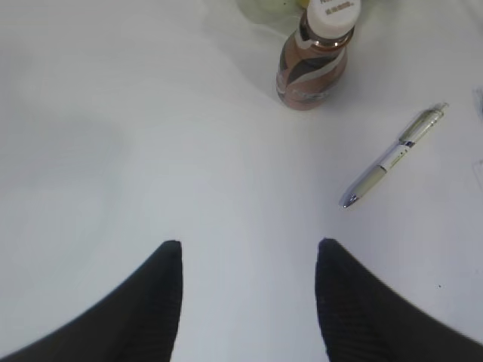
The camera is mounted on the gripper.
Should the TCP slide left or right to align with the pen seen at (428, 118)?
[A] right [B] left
A

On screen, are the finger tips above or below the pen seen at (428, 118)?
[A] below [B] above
A

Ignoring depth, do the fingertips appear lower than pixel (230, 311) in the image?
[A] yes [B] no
B

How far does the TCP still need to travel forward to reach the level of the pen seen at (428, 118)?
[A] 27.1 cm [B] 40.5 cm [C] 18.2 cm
A

